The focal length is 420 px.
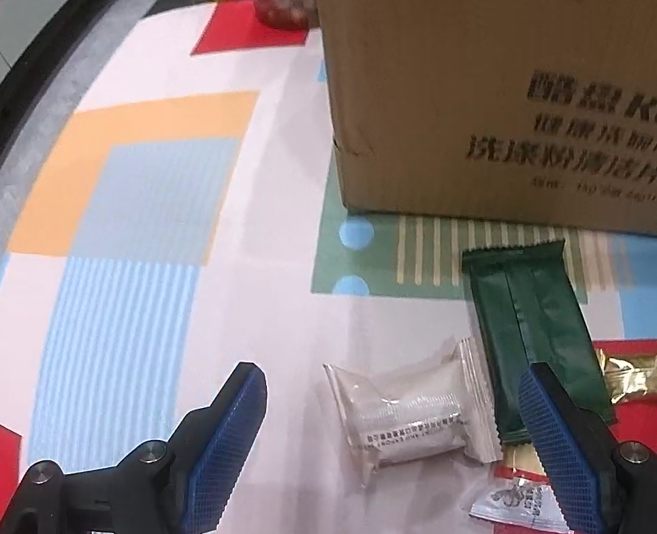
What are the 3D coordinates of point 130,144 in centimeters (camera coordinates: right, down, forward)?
(-14.0, -8.3, 26.0)

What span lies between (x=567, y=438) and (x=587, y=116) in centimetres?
10.9

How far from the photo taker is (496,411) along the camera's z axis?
0.152m

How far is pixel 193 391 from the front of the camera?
0.184 meters

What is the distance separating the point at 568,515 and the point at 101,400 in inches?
8.19

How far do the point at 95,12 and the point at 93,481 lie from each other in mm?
1739

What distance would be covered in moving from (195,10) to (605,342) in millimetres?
415

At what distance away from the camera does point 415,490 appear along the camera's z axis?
154mm

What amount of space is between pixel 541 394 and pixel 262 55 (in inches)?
11.27

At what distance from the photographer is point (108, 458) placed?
0.572ft

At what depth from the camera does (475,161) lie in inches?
6.12

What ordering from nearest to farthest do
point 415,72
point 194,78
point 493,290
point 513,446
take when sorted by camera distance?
point 415,72, point 513,446, point 493,290, point 194,78

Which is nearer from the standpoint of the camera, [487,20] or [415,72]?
[487,20]

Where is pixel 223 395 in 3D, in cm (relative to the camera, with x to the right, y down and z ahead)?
(-2.7, 3.1, 9.8)

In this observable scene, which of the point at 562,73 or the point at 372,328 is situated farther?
the point at 372,328

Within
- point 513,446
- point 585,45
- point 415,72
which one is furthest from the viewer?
point 513,446

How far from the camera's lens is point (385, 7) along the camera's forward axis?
10.1cm

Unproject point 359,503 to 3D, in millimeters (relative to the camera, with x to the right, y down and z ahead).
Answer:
(10, 98, 155)

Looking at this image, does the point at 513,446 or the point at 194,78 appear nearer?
the point at 513,446

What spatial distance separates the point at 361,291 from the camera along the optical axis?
0.636 ft

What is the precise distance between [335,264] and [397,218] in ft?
0.128

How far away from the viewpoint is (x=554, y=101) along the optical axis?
118 millimetres

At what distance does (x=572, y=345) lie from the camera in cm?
15.4
